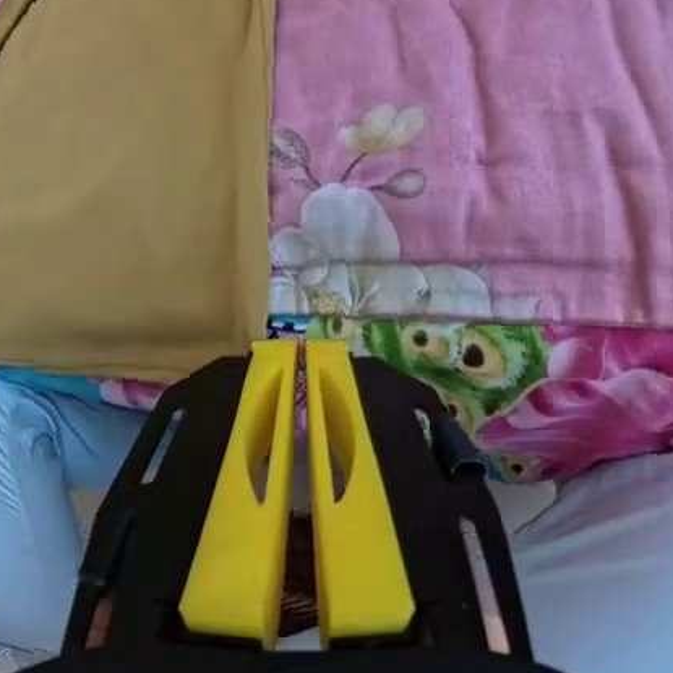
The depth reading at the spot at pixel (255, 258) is 0.22 m.
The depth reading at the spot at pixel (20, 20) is 0.40 m.
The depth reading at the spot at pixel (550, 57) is 0.17 m.
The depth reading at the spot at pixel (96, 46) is 0.31 m.
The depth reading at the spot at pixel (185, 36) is 0.26 m.
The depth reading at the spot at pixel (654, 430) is 0.18 m.
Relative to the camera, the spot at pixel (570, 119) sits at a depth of 0.16 m.
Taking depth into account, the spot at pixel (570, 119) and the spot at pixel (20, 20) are 0.62 m apart.
